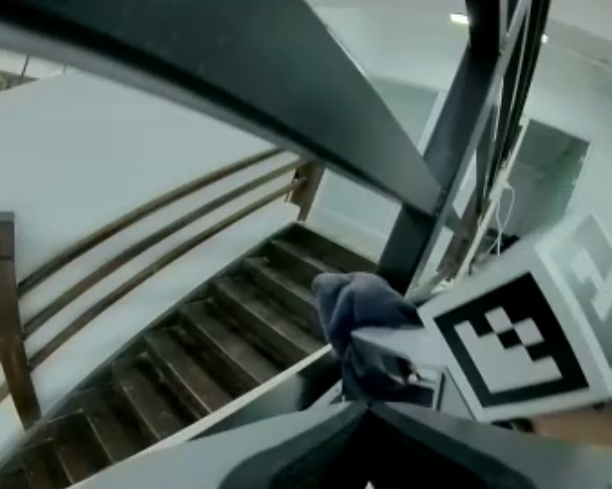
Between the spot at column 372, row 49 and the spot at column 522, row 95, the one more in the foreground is the spot at column 522, row 95.
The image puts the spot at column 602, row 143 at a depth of 2.1 m.
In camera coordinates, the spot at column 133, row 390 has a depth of 1.3 m.
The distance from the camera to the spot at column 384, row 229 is 3.9 m.
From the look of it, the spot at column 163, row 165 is 1.4 m from the camera.
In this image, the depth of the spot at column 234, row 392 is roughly 1.4 m.
